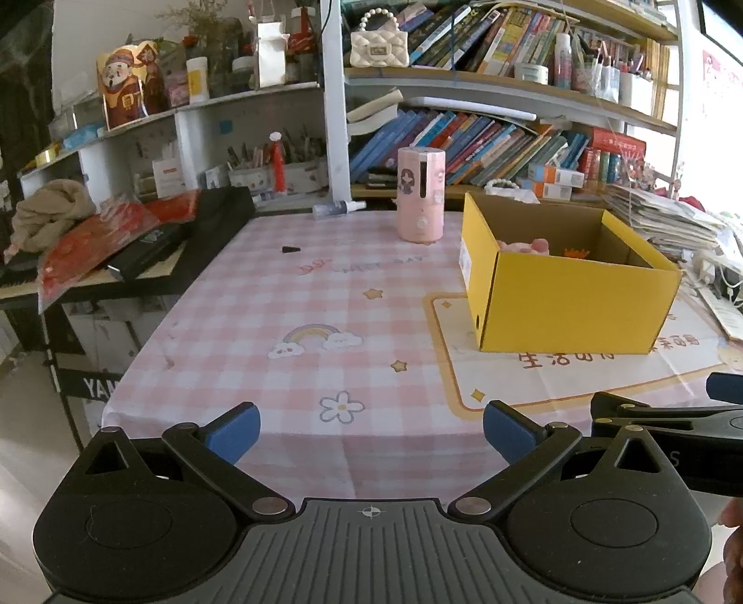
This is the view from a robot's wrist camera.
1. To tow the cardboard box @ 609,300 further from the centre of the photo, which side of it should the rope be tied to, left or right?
right
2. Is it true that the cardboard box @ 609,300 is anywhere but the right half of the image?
no
